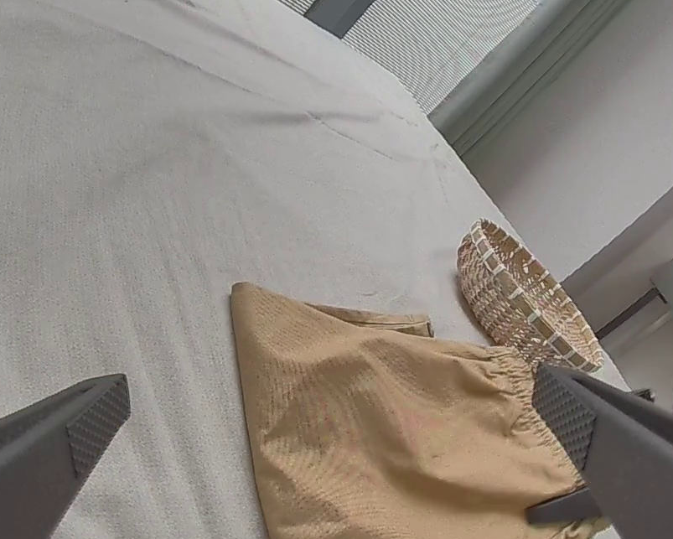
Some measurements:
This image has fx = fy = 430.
Depth order question: does pixel (x=597, y=203) come after pixel (x=227, y=112) going away from the camera?
(A) No (B) Yes
B
what depth is pixel (x=131, y=303) at
(A) 115 cm (B) 25 cm (C) 12 cm (D) 54 cm
B
Measure how much further back pixel (x=453, y=498) is relative to pixel (x=370, y=523).
(A) 2 cm (B) 3 cm (C) 9 cm (D) 5 cm
D
Estimate depth: pixel (x=361, y=368).
(A) 30 cm (B) 46 cm
A
Depth of pixel (x=54, y=92) from the viewer?
(A) 28 cm (B) 18 cm
A
